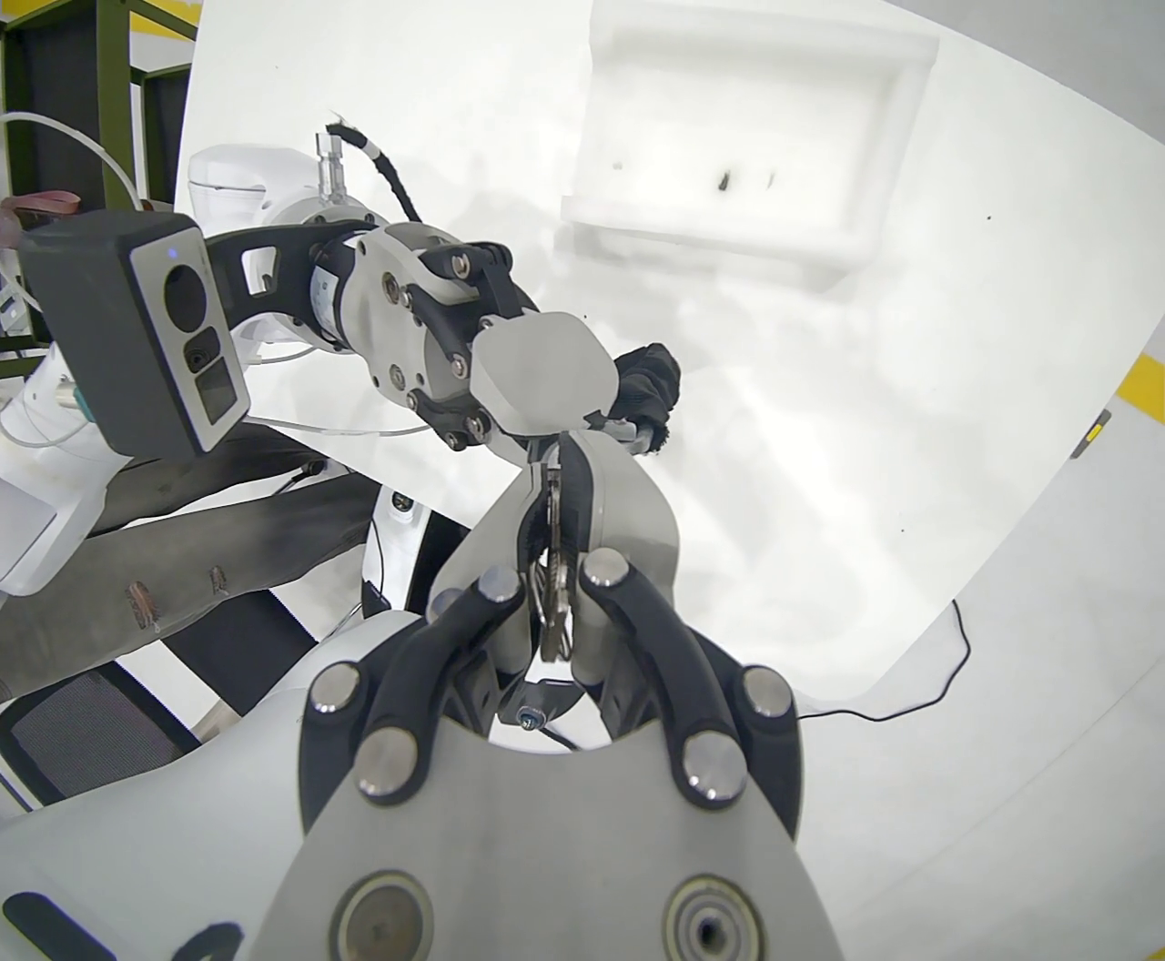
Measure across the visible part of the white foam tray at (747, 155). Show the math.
True size ≈ 18.4 cm
Edges: (734, 250), (768, 15)
Size in the image = √((768 − 734)² + (250 − 15)²) = 237 px
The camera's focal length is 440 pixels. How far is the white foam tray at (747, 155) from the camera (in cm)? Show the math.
Depth = focal length × true size / size in the image = 440 × 18.4 / 237 = 34.2 cm
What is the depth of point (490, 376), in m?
0.14
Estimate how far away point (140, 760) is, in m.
1.00
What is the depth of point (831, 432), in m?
0.40
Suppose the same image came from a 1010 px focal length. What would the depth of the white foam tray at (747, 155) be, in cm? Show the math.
Depth = focal length × true size / size in the image = 1010 × 18.4 / 237 = 78.4 cm
